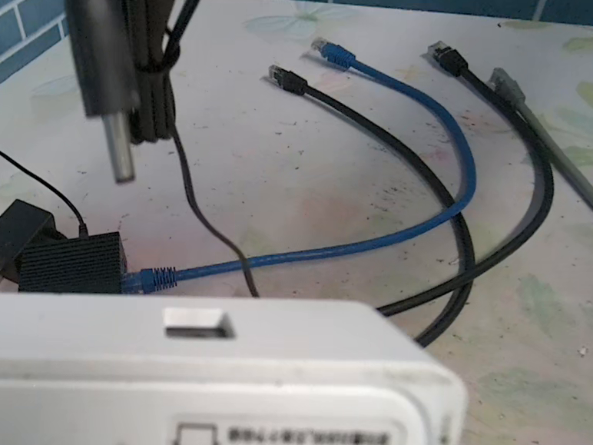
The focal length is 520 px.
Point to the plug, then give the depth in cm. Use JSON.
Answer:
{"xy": [104, 58], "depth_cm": 7.1}

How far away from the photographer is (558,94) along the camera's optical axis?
51.0 centimetres

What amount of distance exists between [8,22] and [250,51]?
0.933 feet

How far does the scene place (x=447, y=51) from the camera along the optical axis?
1.774 ft

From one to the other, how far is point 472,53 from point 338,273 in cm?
29.4

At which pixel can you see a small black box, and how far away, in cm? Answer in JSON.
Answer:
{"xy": [74, 261], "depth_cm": 30.7}

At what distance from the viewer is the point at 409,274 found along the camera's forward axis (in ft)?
1.166

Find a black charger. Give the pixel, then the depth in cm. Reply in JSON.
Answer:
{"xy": [10, 230], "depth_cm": 32.9}

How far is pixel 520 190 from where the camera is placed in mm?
418

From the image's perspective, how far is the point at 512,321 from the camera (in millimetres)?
332

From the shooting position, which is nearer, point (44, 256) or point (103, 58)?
point (103, 58)

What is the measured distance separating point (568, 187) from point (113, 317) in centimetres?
41.3

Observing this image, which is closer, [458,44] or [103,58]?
[103,58]

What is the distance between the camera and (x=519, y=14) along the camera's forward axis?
0.678 m

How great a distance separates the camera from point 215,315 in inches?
2.53

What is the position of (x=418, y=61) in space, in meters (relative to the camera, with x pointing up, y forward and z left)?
(0.130, 0.555, -0.098)

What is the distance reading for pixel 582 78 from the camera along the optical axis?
0.527 m

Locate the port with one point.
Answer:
[197, 324]

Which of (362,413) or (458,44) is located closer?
(362,413)

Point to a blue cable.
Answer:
(269, 261)

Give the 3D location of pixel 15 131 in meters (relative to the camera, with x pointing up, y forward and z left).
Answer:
(0.087, 0.475, 0.274)

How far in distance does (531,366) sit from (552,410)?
2.5cm
